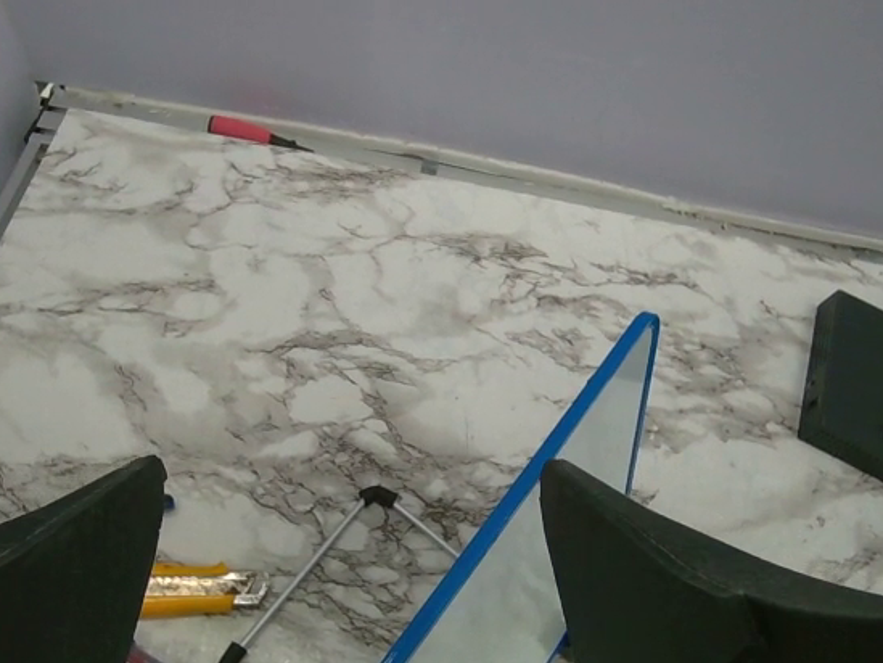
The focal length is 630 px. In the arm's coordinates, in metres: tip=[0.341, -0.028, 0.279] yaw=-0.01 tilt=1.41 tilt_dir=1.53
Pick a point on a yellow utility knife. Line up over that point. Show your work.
Yellow utility knife: pixel (179, 591)
Going straight down, the gripper lands at: (294, 650)
Offset right in the picture ≈ -0.069 m
Offset up in the picture ≈ 0.028 m
Picture right, in the arm's axes = (cos(yaw), sin(yaw)) = (cos(-0.01), sin(-0.01)) = (1.000, -0.010)
Picture up, in the arm's axes = (-sin(yaw), cos(yaw)) = (0.010, 1.000)
Move = offset right * picture right + offset up * picture up = -0.069 * (1.000, -0.010) + 0.028 * (0.010, 1.000) = (-0.069, 0.029) m
Goal = tip + move = (0.341, -0.028) + (-0.069, 0.029) = (0.272, 0.001) m
Length of the move = sqrt((-0.069)^2 + 0.029^2) = 0.075 m
Lined up before the move (within 0.02 m)? 0.075 >= 0.02, so no
